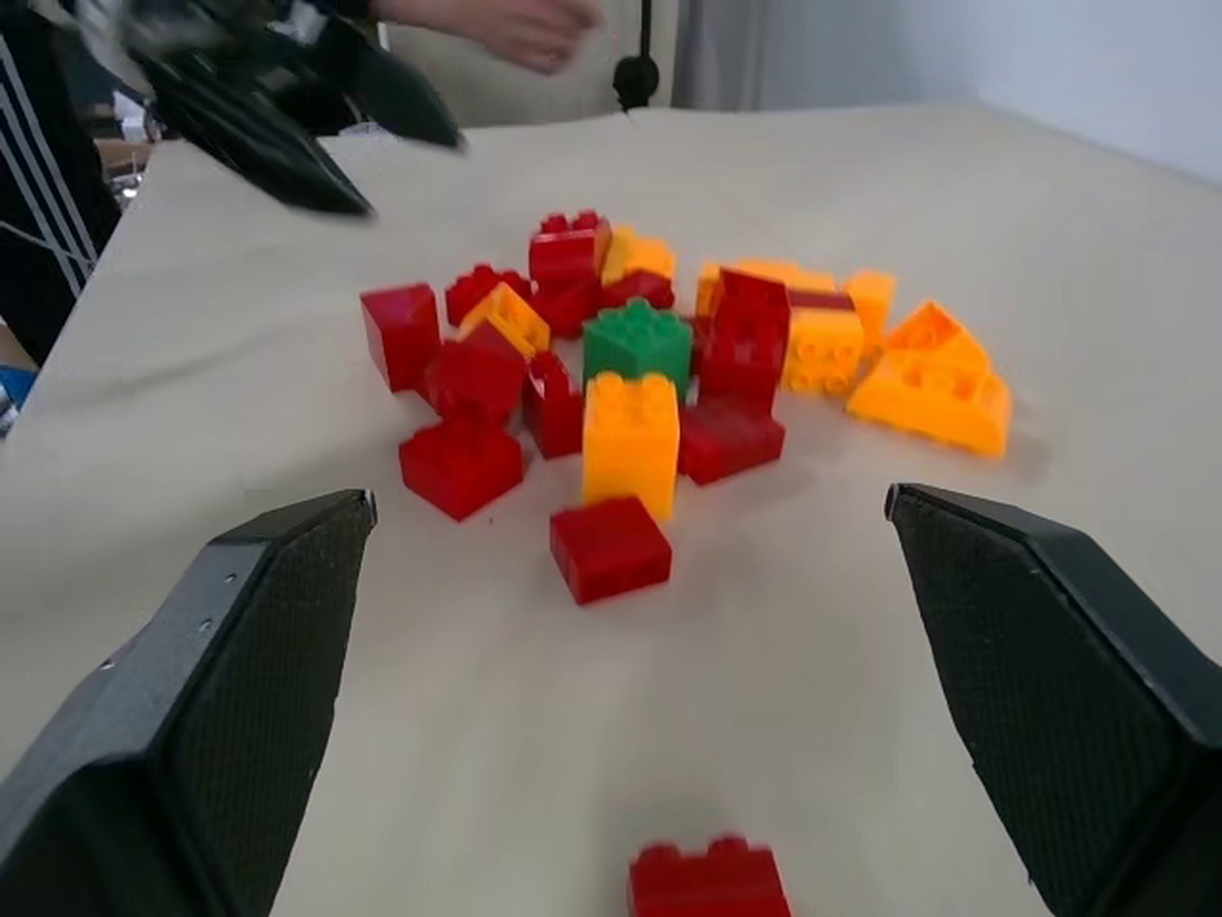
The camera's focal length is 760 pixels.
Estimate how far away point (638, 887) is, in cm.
15.1
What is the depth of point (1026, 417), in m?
0.312
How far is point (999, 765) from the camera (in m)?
0.076
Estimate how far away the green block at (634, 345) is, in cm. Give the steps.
Real span ≈ 4.4 cm
Edges: (582, 336), (691, 356)
Span in the image = √((691 − 582)² + (356 − 336)²) = 111 px
Depth = focal length × real span / span in the image = 760 × 4.4 / 111 = 30.1 cm
